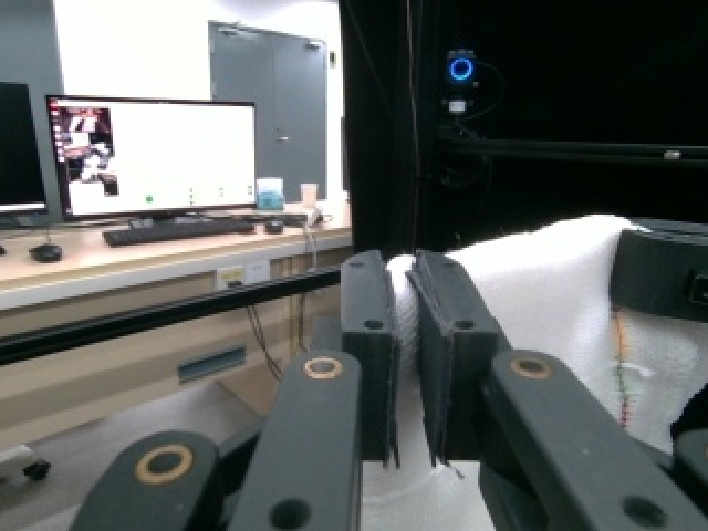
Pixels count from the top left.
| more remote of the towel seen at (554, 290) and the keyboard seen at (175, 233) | the keyboard |
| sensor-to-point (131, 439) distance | 167 cm |
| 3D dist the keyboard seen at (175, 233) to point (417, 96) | 80 cm |
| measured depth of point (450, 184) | 136 cm |
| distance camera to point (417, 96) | 122 cm |
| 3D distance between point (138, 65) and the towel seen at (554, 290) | 400 cm |
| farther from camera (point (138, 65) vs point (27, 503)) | point (138, 65) |
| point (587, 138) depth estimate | 107 cm |
